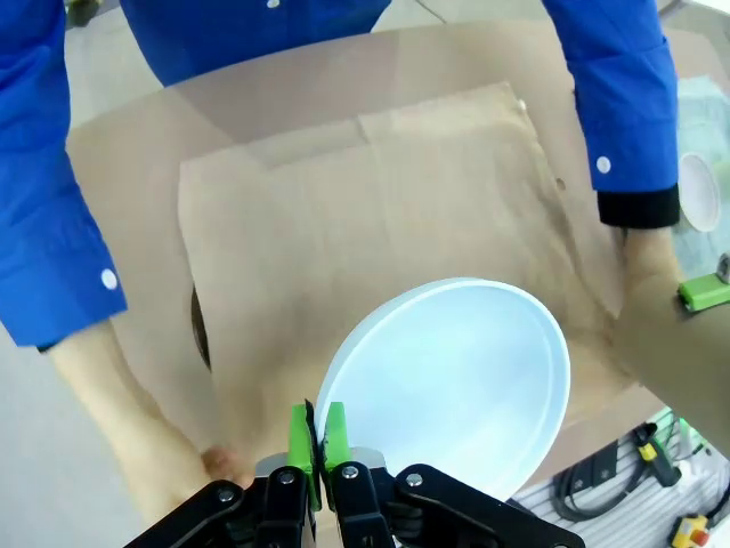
The depth of the mat at pixel (376,218) is 432 millimeters.
The depth of point (194,217) is 411 millimeters.
The depth of point (420,381) is 157 millimeters.
The depth of point (438,292) is 135 millimeters.
The depth of point (711,303) is 146 millimeters.
The depth of point (485,185) is 442 millimeters.
Point (220,123) sits 423 millimeters from the camera.
